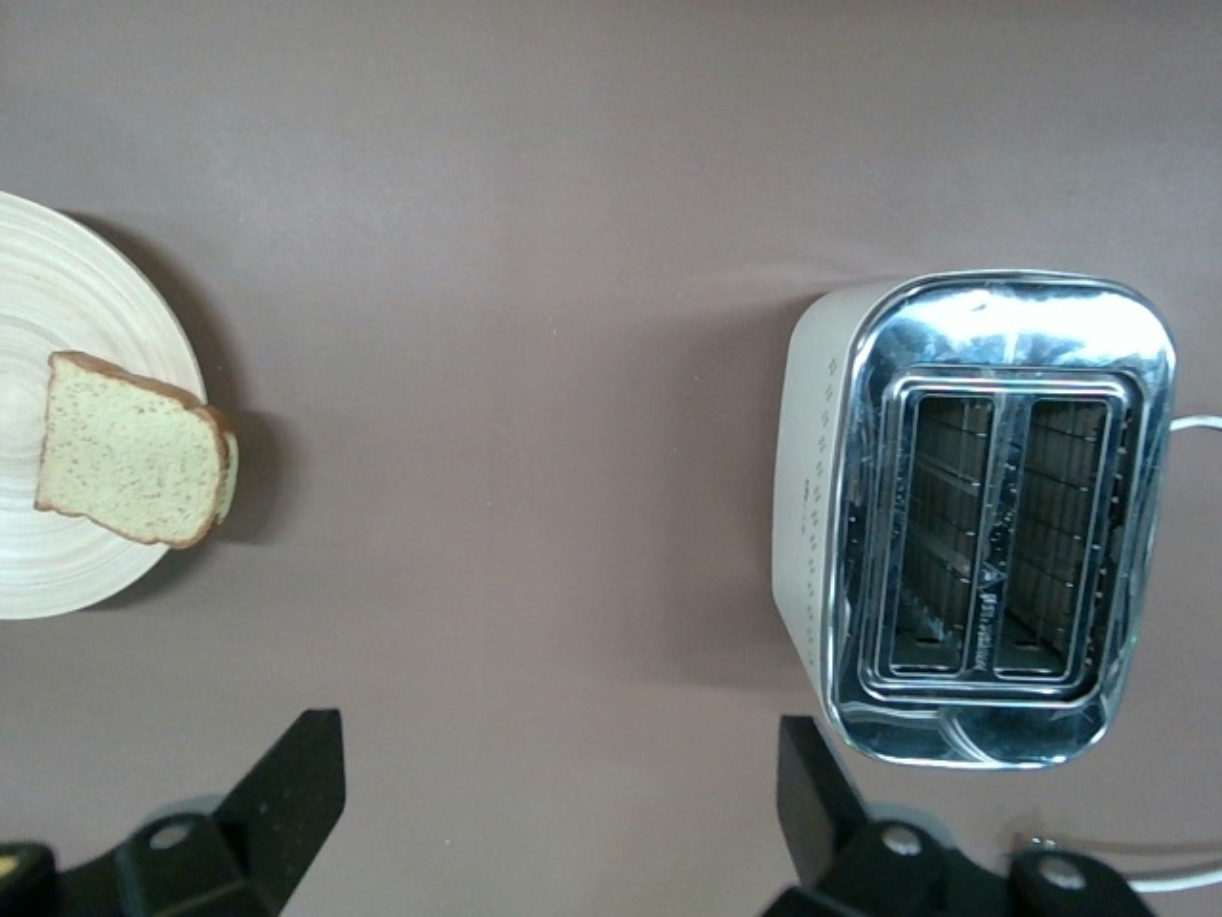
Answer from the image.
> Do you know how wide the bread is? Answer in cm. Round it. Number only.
14
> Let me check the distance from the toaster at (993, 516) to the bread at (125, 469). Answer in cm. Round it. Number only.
55
